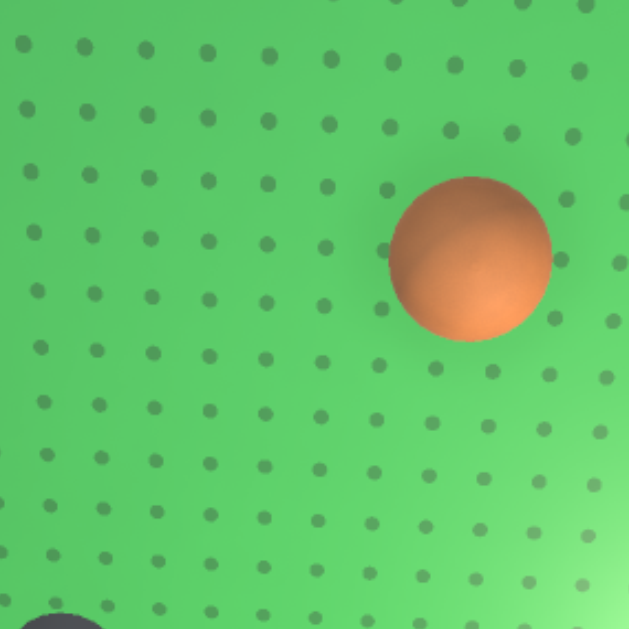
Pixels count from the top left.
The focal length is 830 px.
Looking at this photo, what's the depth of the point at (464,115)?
14.8 inches.

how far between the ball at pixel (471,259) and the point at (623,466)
6.0 inches.

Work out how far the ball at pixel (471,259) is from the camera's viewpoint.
12.5 inches.

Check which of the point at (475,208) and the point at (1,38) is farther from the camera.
The point at (1,38).

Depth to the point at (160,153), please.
15.6 inches.

